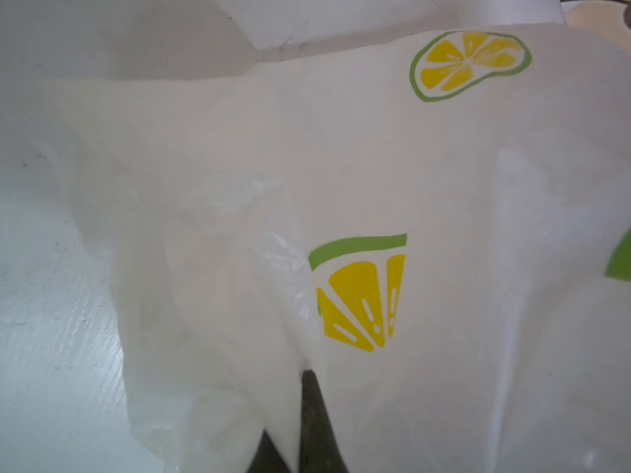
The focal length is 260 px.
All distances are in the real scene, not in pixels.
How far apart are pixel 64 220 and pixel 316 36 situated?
0.17 meters

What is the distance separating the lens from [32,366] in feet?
0.39

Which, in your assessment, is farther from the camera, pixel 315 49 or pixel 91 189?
pixel 315 49

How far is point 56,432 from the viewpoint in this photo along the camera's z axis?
131 millimetres

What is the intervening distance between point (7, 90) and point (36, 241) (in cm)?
5.9

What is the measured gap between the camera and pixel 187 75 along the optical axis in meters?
0.13

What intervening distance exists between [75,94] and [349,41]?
6.29 inches

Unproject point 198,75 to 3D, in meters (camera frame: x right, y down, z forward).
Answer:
(-0.061, -0.079, 0.134)

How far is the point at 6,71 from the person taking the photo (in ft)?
0.32

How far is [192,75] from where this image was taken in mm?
132

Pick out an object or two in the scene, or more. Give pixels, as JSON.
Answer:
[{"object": "bag", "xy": [373, 164]}]

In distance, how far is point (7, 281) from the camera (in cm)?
10.9

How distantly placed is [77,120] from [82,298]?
0.08 metres

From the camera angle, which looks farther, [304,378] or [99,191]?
[99,191]

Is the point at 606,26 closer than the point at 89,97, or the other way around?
the point at 89,97

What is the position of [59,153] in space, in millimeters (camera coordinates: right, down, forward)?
(-114, -35, 110)

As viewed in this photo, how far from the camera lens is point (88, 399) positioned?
0.14 metres

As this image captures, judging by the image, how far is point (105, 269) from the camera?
128mm
